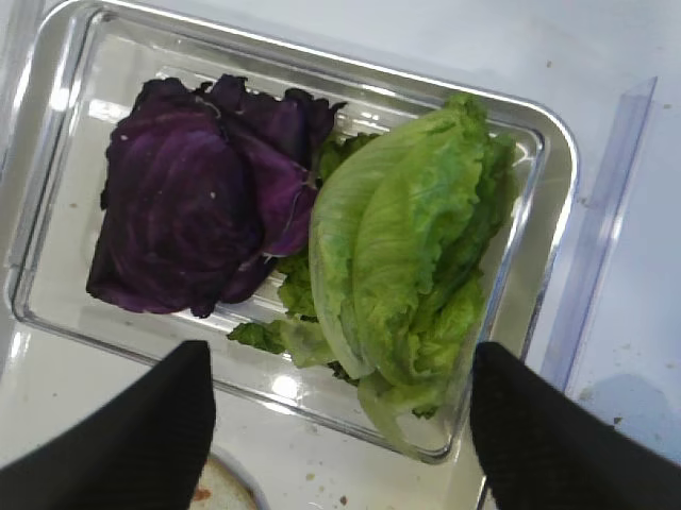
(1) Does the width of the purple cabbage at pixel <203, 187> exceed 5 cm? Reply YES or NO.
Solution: YES.
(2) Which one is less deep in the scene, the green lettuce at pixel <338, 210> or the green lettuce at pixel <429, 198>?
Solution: The green lettuce at pixel <429, 198>.
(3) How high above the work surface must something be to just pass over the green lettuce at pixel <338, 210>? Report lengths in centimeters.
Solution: 6.2 cm.
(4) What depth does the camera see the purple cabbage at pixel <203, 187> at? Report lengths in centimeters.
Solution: 21.8 cm.
